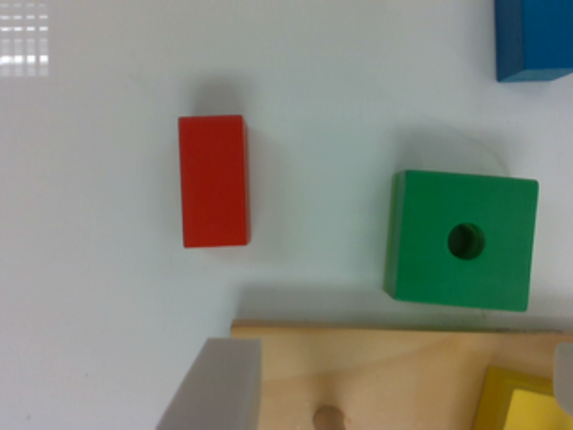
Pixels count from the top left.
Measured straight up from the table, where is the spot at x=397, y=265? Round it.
Approx. 3 cm.

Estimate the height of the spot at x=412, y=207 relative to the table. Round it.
Approx. 3 cm.

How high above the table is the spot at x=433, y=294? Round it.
Approx. 3 cm.

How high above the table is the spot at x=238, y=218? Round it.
Approx. 3 cm.

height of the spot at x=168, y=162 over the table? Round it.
Approx. 0 cm.

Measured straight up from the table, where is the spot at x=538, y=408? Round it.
Approx. 5 cm.

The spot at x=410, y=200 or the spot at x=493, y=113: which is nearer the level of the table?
The spot at x=493, y=113.

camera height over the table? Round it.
Approx. 28 cm.

